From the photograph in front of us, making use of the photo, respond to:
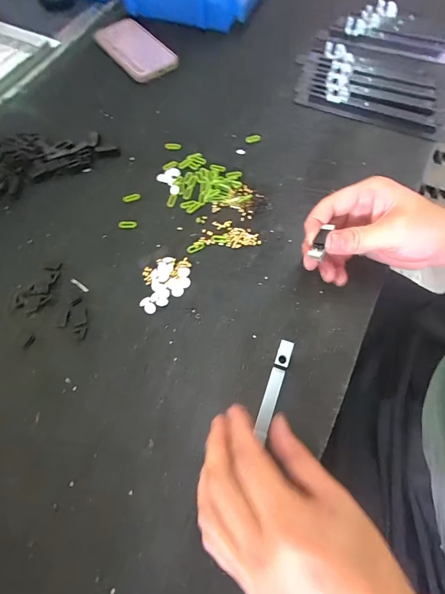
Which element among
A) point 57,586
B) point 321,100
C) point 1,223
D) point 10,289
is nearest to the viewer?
point 57,586

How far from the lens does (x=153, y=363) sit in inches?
11.79

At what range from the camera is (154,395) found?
287 mm

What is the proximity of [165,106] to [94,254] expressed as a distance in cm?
25.2

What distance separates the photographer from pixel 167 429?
272mm

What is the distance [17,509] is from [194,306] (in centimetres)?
23.3

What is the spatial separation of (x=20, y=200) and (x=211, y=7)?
1.412ft

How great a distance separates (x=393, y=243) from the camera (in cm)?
25.8

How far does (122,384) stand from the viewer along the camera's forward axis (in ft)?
0.96

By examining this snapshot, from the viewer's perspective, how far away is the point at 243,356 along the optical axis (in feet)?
0.97

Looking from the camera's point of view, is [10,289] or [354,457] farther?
[354,457]

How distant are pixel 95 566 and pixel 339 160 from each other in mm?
493

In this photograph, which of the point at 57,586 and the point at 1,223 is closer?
the point at 57,586

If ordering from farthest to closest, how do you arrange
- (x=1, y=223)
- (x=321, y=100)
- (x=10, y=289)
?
1. (x=321, y=100)
2. (x=1, y=223)
3. (x=10, y=289)

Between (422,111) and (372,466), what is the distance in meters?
0.46

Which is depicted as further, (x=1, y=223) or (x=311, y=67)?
(x=311, y=67)

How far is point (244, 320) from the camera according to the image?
0.31 m

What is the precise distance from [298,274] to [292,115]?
0.842 feet

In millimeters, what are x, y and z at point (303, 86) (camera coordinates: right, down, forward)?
(119, -308, 442)

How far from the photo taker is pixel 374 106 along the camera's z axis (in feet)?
1.34

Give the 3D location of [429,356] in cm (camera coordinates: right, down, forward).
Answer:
(27.4, 7.9, 39.8)

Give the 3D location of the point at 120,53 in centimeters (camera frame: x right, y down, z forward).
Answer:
(-16.4, -39.4, 48.6)

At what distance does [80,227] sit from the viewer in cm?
36.8
